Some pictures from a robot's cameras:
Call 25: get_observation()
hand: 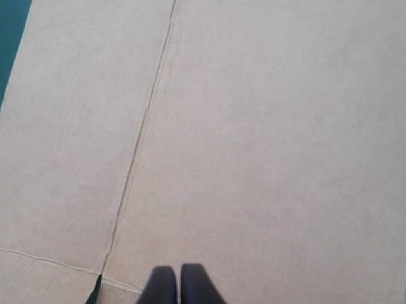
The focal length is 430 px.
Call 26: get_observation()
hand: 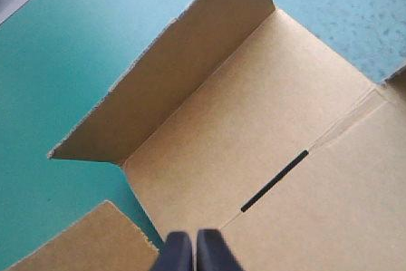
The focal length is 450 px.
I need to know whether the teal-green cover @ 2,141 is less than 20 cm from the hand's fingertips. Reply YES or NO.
NO

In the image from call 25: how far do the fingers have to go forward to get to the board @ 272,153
15.6 cm

